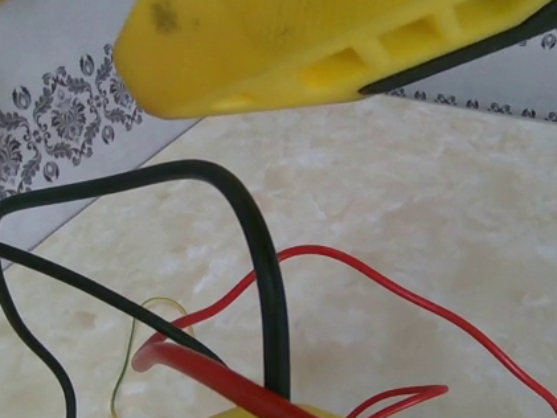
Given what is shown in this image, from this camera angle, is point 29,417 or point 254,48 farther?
point 29,417

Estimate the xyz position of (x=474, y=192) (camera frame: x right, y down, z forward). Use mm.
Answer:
(150, -12, 400)

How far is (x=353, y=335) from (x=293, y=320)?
0.120ft

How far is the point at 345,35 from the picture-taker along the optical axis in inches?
2.54

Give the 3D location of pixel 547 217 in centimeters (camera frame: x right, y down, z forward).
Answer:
(19.2, 0.6, 37.1)

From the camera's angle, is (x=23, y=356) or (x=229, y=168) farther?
(x=229, y=168)

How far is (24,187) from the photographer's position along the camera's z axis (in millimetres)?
353

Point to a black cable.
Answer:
[271,356]

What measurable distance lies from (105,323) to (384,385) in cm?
16.6

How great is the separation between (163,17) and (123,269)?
29.1 cm

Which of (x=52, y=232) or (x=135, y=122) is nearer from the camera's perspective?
(x=52, y=232)

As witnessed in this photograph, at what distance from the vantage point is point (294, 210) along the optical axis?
1.280 ft

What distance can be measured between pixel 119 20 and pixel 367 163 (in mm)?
224

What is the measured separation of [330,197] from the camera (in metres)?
0.401

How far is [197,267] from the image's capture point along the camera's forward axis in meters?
0.343

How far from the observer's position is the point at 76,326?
306 millimetres

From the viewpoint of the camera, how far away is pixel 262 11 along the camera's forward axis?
0.221ft

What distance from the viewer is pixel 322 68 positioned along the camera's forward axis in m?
0.077
